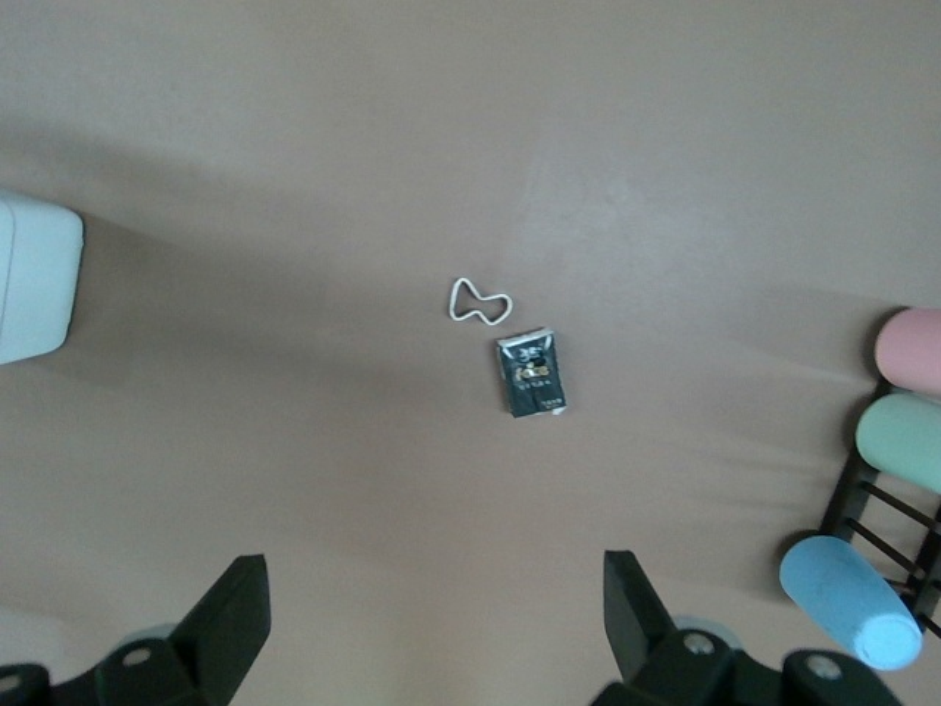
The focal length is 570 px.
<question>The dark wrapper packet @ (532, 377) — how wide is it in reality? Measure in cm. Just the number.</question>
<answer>5.1</answer>
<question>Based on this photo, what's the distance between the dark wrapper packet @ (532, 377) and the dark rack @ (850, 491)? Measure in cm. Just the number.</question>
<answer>33.5</answer>
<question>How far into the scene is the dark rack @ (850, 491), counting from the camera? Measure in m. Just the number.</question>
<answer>0.551</answer>
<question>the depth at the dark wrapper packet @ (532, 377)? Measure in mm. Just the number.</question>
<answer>524</answer>
